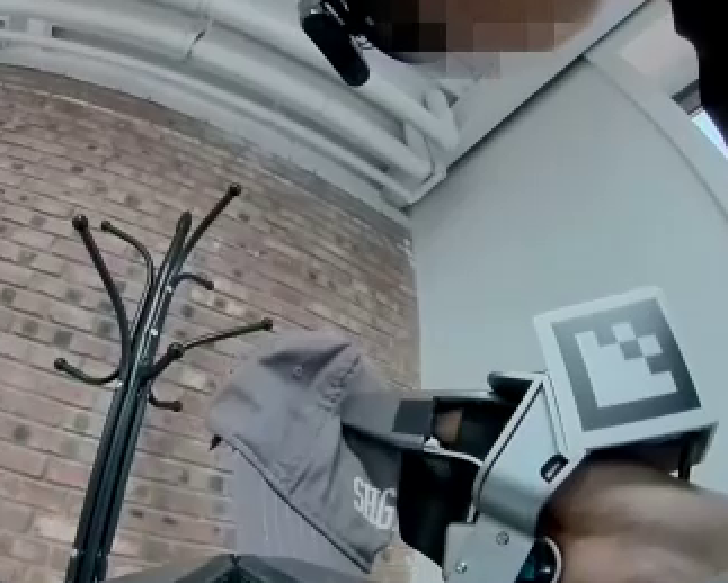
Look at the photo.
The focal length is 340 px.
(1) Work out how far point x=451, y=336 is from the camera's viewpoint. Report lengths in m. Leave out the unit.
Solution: 1.35
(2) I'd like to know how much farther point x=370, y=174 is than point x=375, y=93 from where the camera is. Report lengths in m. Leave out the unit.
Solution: 0.28
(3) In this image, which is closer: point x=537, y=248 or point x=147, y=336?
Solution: point x=147, y=336
